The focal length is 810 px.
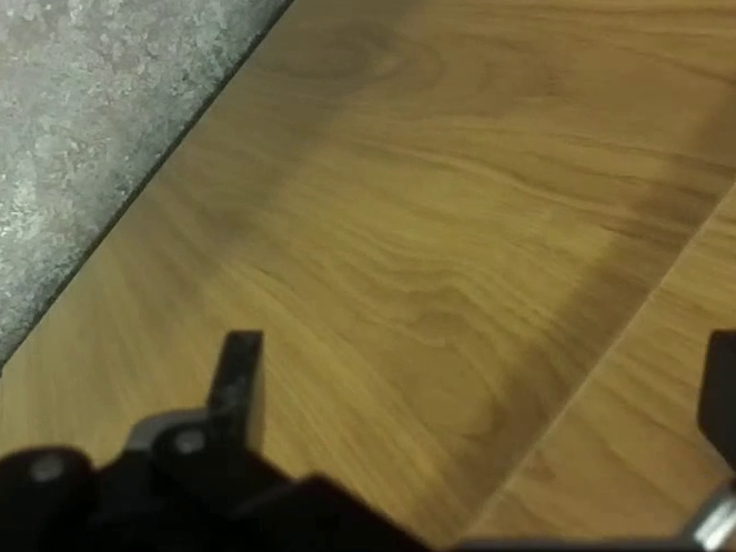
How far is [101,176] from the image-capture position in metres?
0.83

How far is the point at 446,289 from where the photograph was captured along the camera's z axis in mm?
320

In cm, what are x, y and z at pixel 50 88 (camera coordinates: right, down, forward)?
(-31.6, -18.7, 78.9)

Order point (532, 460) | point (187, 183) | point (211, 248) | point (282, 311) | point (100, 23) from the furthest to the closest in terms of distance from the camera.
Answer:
1. point (100, 23)
2. point (187, 183)
3. point (211, 248)
4. point (282, 311)
5. point (532, 460)

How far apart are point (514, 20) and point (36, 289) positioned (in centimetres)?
61.9

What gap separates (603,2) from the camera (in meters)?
0.36

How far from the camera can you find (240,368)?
0.14 m

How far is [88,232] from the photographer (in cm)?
84.5

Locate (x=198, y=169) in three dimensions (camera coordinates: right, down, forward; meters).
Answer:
(-0.139, -0.087, 0.655)

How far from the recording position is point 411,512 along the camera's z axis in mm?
264

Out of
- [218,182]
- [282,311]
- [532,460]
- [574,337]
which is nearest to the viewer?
[532,460]

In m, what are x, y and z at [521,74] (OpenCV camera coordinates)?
(0.070, -0.092, 0.375)

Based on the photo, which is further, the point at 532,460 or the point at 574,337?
the point at 574,337

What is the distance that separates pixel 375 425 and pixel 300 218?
184 millimetres

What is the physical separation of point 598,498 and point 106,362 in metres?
0.41

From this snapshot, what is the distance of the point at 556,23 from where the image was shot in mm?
380

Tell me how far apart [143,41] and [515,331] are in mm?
653

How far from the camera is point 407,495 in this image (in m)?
0.27

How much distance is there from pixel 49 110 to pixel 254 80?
0.806 feet

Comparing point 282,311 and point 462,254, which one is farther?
point 282,311

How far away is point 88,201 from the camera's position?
83.6 centimetres

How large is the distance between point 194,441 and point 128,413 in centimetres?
37.6

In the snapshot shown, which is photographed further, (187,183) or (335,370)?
(187,183)
